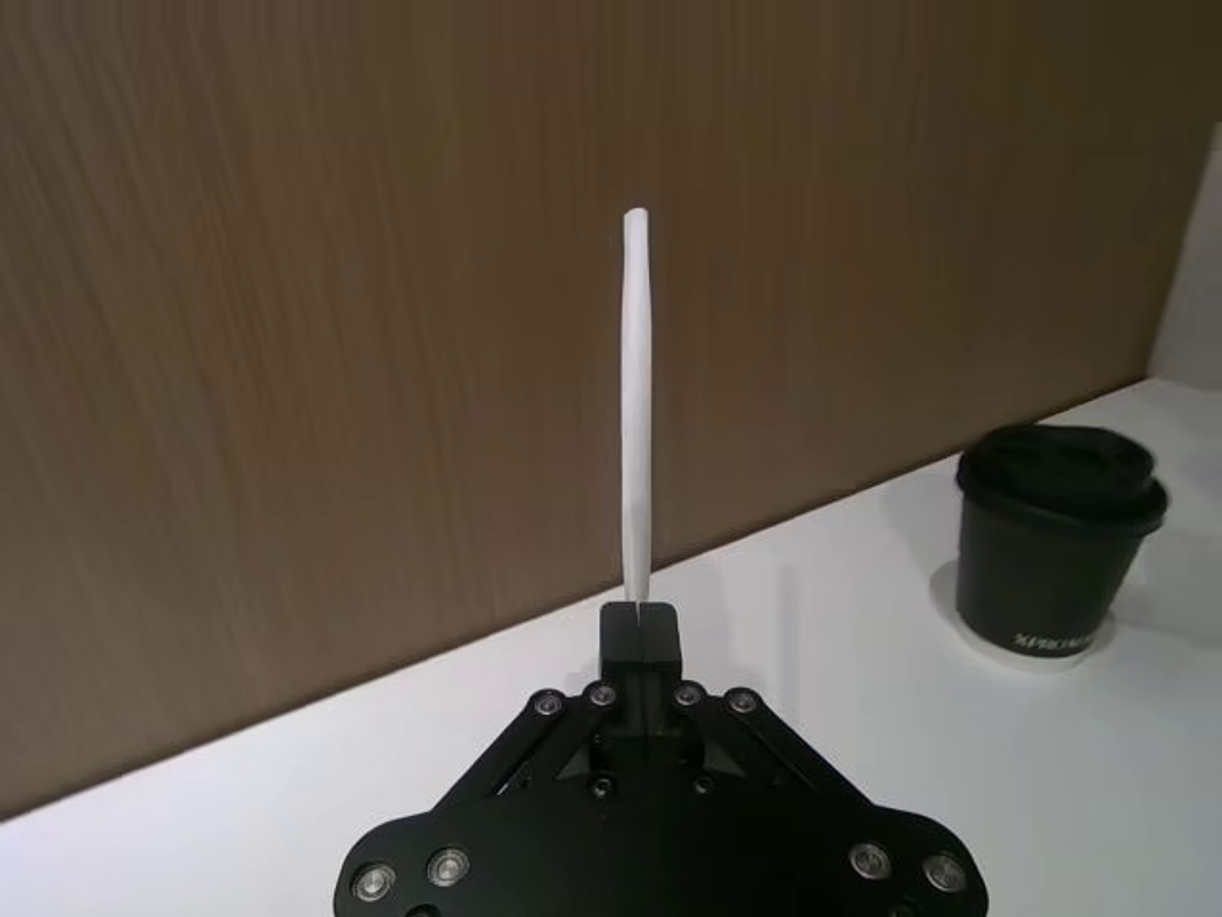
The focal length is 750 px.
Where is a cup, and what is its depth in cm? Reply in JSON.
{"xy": [1062, 501], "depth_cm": 32.7}
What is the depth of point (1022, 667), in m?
0.376
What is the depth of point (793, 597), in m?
0.440
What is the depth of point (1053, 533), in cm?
32.8
